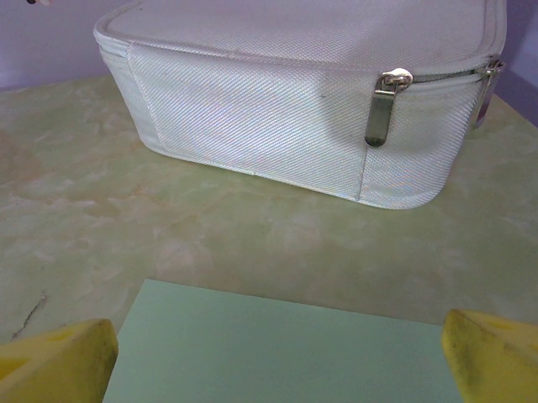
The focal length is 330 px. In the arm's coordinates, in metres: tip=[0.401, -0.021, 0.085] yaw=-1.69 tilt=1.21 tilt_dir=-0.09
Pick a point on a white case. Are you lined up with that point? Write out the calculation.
White case: pixel (277, 108)
Going straight down, the gripper lands at: (291, 397)
Offset right in the picture ≈ 0.002 m
Offset up in the picture ≈ 0.133 m
Picture right, in the arm's axes = (cos(yaw), sin(yaw)) = (cos(-1.69), sin(-1.69)) = (-0.119, -0.993)
Picture up, in the arm's axes = (-sin(yaw), cos(yaw)) = (0.993, -0.119)
Move = offset right × picture right + offset up × picture up = 0.002 × (-0.119, -0.993) + 0.133 × (0.993, -0.119) = (0.132, -0.018) m
New position = tip + move = (0.401, -0.021) + (0.132, -0.018) = (0.533, -0.039) m
Length of the move = √(0.132² + (-0.018)²) = 0.133 m
Lined up (within 0.02 m)? 0.133 ≥ 0.02, so no
